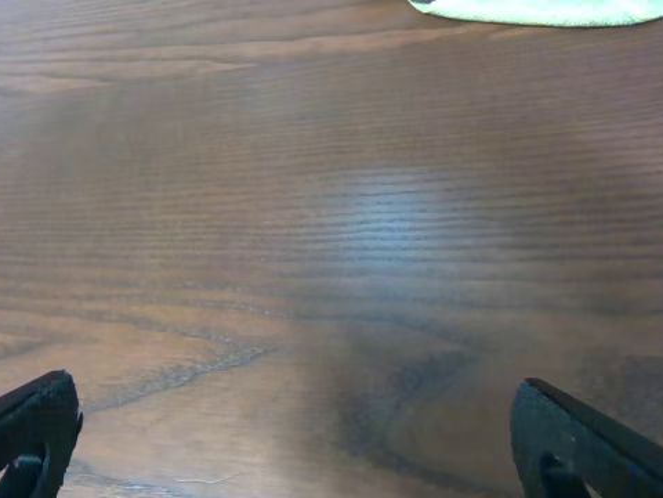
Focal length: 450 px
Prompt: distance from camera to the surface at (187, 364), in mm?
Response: 192 millimetres

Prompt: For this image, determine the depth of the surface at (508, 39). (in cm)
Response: 25.6 centimetres

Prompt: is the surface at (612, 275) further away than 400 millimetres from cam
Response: no

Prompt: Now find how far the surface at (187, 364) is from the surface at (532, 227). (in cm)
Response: 16.1 centimetres

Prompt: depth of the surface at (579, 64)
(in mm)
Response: 240 millimetres

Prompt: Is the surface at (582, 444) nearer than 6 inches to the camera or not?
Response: yes

